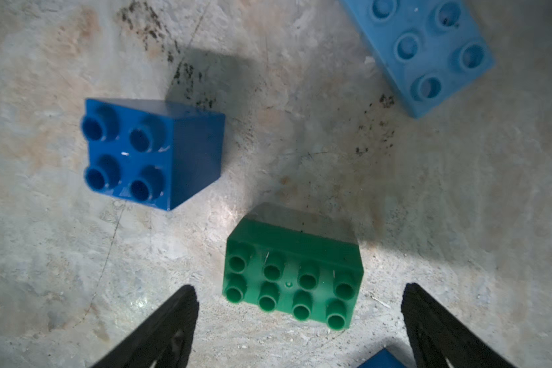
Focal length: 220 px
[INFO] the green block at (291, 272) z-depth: 0.102 metres
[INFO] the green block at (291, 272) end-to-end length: 0.060 metres
